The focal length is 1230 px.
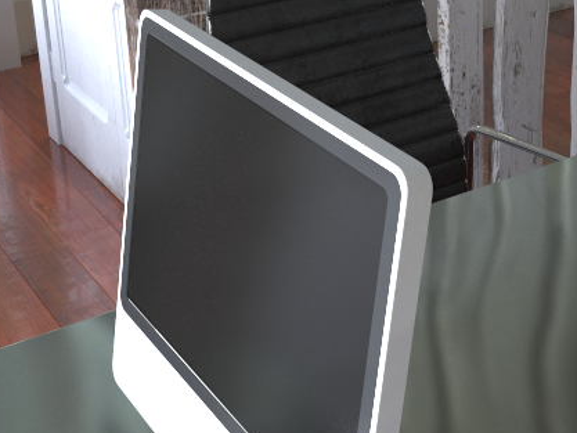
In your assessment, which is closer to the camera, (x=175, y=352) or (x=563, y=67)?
(x=175, y=352)

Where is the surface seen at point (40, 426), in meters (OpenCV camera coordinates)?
(-0.27, 0.23, 1.46)

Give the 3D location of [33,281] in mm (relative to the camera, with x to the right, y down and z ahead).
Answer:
(-638, 156, 3229)

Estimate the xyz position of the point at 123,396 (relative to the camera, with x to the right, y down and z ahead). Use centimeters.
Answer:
(-19, 20, 149)

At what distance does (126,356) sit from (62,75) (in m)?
2.56

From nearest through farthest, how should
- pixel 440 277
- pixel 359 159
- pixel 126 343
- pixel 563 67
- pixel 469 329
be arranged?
pixel 359 159, pixel 126 343, pixel 469 329, pixel 440 277, pixel 563 67

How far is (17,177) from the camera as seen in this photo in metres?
3.78

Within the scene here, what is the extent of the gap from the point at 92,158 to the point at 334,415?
283 cm

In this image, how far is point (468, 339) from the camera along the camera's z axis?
5.06ft

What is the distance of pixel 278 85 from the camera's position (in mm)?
1030

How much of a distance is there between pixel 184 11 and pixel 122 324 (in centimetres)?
110

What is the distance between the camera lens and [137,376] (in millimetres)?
1335

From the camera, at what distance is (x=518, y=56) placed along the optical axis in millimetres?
2857

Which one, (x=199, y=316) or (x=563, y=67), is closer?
(x=199, y=316)

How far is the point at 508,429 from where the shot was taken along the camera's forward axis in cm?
139

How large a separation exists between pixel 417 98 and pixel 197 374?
1142 millimetres

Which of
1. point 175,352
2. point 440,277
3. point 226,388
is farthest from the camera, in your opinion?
point 440,277

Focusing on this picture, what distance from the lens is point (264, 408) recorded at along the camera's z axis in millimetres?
1090

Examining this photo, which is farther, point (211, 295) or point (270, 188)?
point (211, 295)

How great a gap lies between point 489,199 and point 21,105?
274 centimetres

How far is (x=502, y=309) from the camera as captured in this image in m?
1.60

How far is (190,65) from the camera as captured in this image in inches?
45.4

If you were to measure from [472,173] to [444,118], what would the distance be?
0.16m
